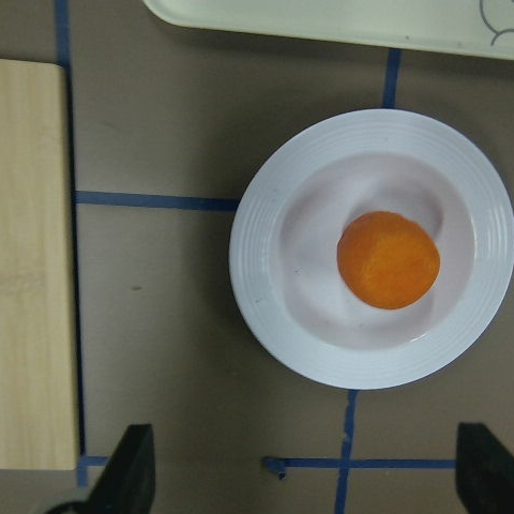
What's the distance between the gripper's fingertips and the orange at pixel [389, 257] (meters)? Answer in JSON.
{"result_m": 0.204}

